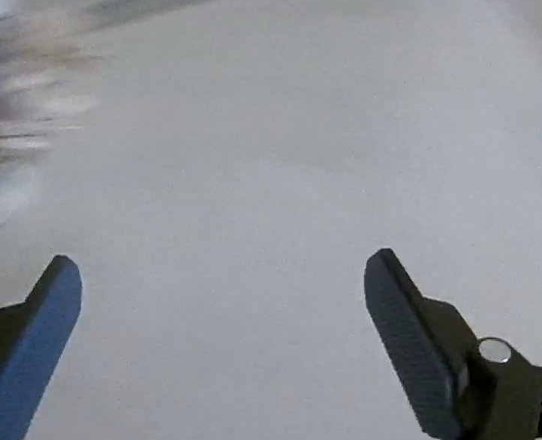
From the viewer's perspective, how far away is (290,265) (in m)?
0.200

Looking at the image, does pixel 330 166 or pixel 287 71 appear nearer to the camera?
pixel 330 166

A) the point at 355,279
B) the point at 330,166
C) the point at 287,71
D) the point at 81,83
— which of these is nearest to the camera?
the point at 355,279

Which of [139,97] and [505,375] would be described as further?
[139,97]

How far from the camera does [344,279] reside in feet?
0.626

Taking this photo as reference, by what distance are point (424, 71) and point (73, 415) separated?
0.251m

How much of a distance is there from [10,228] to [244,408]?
0.179 meters

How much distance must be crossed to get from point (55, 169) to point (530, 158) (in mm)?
271

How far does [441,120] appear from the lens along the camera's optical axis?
0.220 meters

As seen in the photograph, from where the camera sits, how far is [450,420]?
0.070 meters

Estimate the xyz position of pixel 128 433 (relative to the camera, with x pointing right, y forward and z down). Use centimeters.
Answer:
(-5.7, 17.3, 9.2)

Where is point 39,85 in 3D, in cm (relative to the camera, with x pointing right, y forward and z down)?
(-16.1, 28.2, -9.0)

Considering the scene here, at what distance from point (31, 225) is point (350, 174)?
0.184 meters

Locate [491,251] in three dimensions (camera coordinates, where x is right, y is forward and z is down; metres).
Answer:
(0.093, 0.180, 0.016)

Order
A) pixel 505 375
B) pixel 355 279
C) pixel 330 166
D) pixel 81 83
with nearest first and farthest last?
1. pixel 505 375
2. pixel 355 279
3. pixel 330 166
4. pixel 81 83

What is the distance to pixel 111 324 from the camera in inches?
7.98

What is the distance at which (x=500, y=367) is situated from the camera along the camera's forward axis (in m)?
0.074

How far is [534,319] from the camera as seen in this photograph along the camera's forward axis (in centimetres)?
16.0

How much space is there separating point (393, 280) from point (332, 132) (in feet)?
0.475

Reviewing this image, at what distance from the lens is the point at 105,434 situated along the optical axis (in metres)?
0.174

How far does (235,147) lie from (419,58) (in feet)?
0.391

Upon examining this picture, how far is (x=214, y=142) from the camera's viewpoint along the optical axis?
0.248 metres
